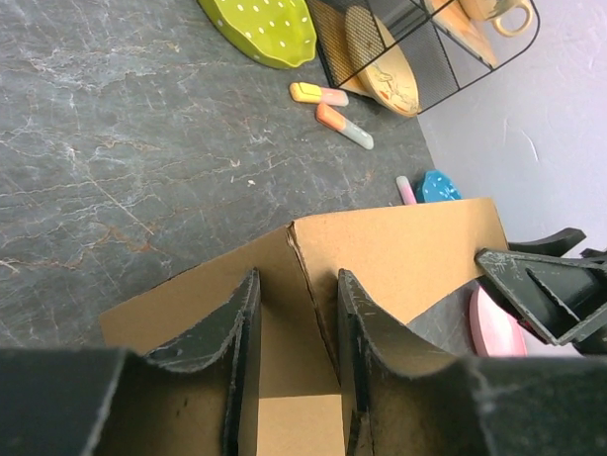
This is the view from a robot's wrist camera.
> The spot at x=333, y=99 is how far from the camera? Give it in cm.
53.4 cm
> The spot at x=241, y=133 is how far from the camera? Give it in cm.
39.9 cm
> The spot at x=73, y=19 is how far from the camera? Give it in cm.
30.3 cm
> The spot at x=126, y=189 is how far from the camera? Give it in cm.
29.0 cm
> The spot at x=456, y=104 is how far from the camera? Give it in cm.
75.8 cm
> The spot at x=16, y=295 is how far from the camera? Give it in cm.
22.1 cm
